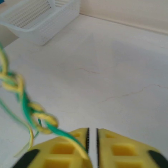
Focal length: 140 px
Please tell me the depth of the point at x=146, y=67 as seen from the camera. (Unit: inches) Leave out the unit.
17.3
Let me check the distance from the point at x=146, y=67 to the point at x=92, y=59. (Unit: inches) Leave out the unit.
7.3
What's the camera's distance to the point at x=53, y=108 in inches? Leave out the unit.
16.5
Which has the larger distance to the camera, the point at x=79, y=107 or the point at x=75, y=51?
point at x=75, y=51
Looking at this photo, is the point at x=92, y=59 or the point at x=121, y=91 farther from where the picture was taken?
point at x=92, y=59
